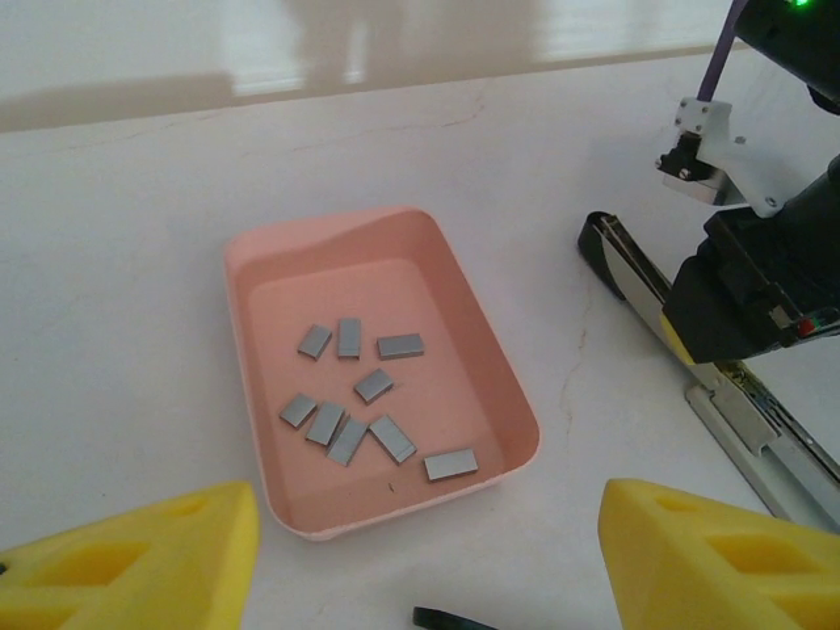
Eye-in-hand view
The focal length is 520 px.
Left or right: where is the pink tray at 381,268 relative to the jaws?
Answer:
left
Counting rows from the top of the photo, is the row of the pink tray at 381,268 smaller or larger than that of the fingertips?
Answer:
smaller
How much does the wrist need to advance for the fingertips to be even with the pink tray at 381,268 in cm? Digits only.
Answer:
26.1
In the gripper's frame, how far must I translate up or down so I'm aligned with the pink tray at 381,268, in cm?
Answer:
down by 5.2
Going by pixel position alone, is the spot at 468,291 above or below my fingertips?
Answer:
above
